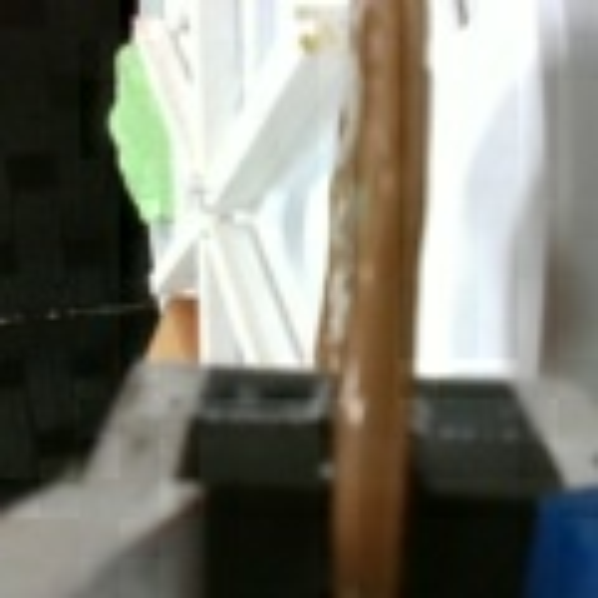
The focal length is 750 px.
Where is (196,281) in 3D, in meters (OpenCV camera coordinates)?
(-0.045, -0.014, 0.267)

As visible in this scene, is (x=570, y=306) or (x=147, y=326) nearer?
(x=570, y=306)

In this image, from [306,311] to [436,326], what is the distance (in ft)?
0.180

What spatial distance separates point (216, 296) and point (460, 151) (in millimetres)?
109

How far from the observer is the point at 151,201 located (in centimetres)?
31.4

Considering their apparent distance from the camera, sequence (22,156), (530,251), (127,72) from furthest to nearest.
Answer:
(22,156), (127,72), (530,251)

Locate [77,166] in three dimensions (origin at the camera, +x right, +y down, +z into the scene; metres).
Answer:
(-0.198, -0.125, 0.611)

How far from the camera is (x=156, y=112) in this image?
0.969 ft

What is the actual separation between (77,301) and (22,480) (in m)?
0.182

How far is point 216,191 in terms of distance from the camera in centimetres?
18.5

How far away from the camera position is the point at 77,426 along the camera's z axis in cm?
70.3

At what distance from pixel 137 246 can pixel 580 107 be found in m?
0.591

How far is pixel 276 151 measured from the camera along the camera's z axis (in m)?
0.163

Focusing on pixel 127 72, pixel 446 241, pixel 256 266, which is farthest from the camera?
pixel 127 72

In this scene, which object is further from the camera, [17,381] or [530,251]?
[17,381]

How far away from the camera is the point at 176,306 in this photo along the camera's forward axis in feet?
0.927

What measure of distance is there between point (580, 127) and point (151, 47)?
0.179 m

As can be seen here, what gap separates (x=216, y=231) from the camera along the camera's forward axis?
0.193 m

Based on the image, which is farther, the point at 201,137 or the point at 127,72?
the point at 127,72

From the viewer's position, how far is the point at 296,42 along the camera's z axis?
125 mm

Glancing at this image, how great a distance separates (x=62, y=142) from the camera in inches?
23.57

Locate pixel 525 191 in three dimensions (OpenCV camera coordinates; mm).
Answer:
(26, -17, 97)

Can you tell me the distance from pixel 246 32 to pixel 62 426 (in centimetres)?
57.9
